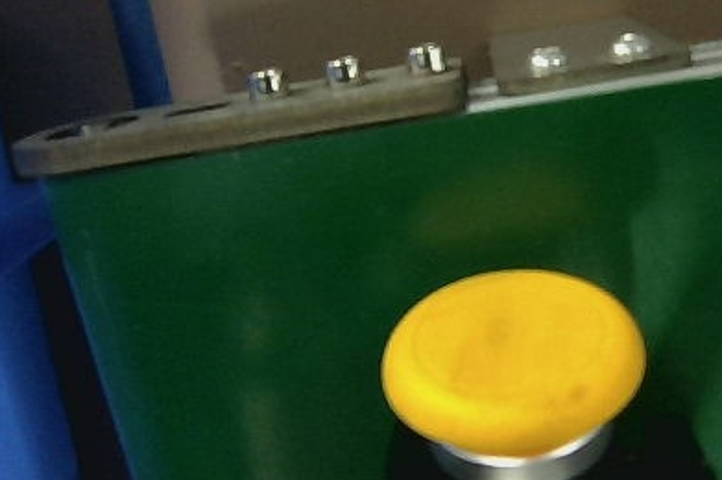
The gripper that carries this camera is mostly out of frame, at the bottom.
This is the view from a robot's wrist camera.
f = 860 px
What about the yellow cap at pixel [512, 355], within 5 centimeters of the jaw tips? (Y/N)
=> Y.
